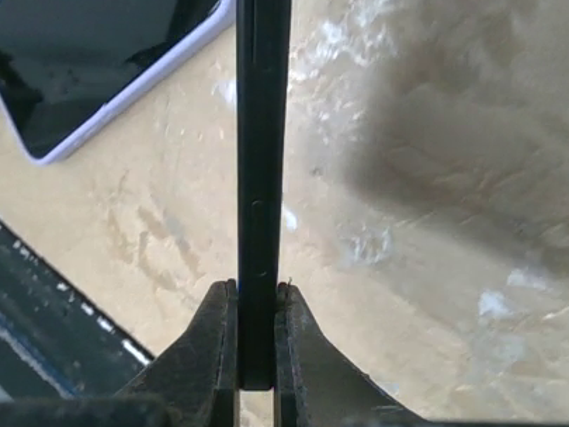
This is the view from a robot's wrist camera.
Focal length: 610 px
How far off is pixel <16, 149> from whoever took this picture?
31.2 cm
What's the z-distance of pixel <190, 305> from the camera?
26.8 cm
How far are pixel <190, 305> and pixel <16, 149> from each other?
13.0 cm
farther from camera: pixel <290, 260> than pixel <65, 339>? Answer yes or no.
no
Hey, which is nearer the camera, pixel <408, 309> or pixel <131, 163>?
pixel <408, 309>
